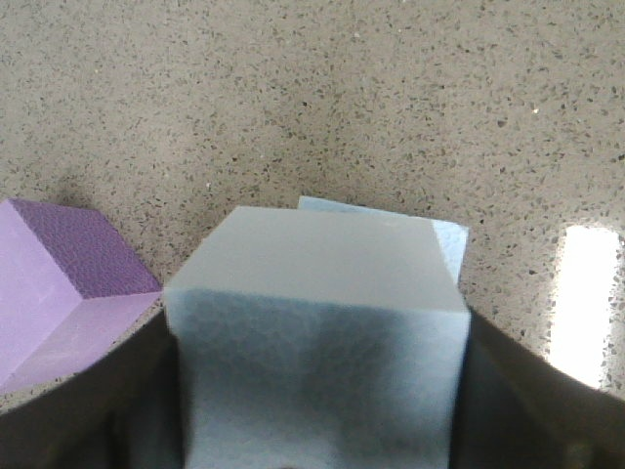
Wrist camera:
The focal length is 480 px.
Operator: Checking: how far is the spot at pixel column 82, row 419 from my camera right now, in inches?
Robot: 2.6 in
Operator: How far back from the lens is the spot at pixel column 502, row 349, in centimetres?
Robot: 8.7 cm
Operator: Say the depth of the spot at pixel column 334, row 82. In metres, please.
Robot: 0.240 m
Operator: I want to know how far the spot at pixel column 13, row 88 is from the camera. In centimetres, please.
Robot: 29.0 cm
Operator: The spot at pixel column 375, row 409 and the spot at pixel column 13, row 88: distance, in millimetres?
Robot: 298 mm
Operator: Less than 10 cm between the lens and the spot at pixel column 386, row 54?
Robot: nope
